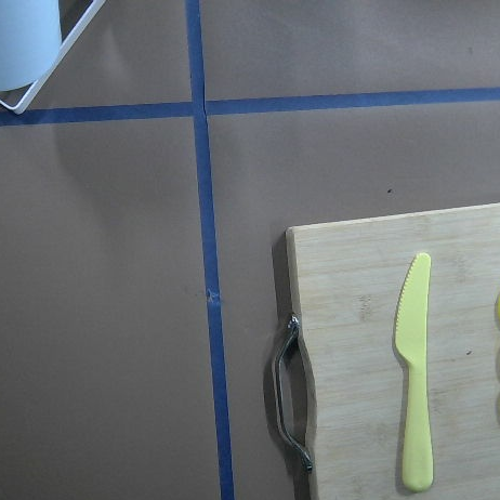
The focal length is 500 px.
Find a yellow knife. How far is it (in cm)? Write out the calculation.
Pixel: (411, 313)
Edge pixels: (412, 261), (414, 490)
Span in the image = √((414 − 412)² + (490 − 261)²) = 229 px
Actual span ≈ 16.8 cm
Depth = focal length × actual span / span in the image = 500 × 16.8 / 229 = 36.7 cm
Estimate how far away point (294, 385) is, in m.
0.371
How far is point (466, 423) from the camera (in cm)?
37.2
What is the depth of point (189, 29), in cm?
34.9
